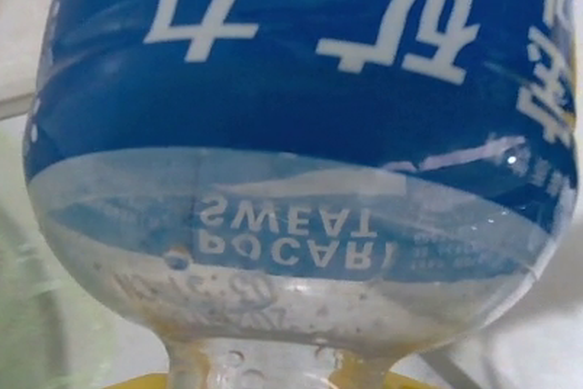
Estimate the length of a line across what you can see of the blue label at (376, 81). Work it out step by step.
Actual size ≈ 7.2 cm
Opposite edges: (39, 81), (573, 81)
Apparent size = 573 - 39 = 534 px
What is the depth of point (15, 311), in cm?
23.9
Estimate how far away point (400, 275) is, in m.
0.06
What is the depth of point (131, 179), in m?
0.07
